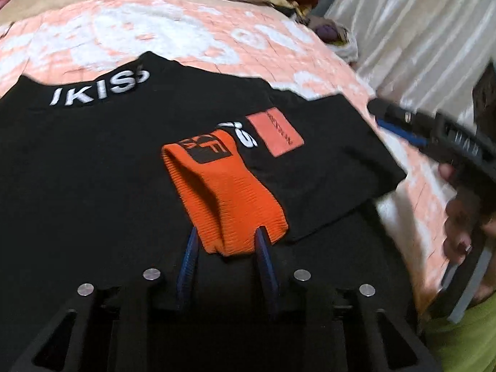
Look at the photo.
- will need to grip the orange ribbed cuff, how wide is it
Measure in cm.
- ~4.8 cm.
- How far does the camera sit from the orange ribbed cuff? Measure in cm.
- ~12.3 cm.
